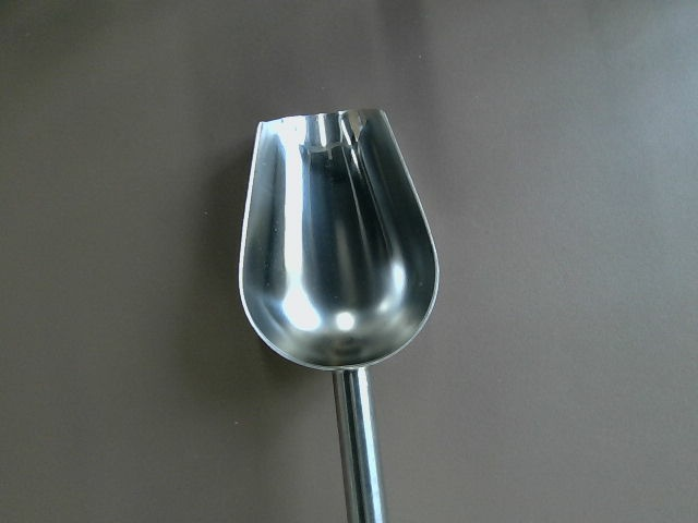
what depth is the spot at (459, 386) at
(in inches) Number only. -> 11.0
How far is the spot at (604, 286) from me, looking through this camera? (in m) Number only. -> 0.284
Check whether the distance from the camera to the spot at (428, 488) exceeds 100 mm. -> yes
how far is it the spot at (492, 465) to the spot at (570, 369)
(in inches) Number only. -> 2.7
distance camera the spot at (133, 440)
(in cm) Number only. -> 27.9
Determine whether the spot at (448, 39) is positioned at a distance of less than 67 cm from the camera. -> yes
